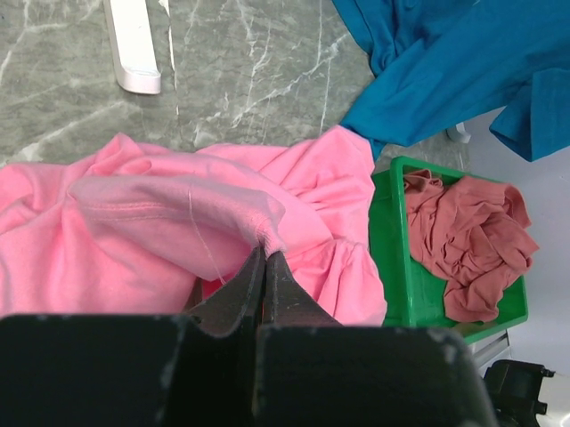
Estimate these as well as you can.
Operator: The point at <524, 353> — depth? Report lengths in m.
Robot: Maybe 0.668 m.
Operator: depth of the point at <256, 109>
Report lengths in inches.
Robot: 14.8 in from the camera.
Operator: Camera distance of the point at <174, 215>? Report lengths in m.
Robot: 0.192 m from the camera.
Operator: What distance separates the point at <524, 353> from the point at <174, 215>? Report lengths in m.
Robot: Roughly 0.758 m.
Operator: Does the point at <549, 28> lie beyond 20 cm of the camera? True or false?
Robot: true
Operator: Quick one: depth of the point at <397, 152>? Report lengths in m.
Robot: Roughly 0.529 m from the viewpoint.
